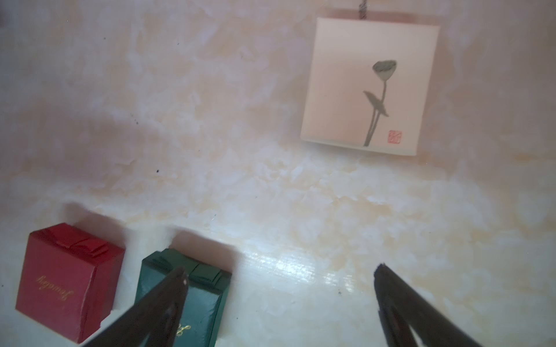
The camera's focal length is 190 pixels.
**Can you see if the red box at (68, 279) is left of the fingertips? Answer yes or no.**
Yes.

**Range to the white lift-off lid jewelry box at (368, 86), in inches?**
6.0

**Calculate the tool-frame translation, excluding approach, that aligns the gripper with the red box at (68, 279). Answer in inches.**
left 8.4, down 3.6

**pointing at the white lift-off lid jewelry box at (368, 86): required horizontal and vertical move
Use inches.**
right 2.7, up 2.9

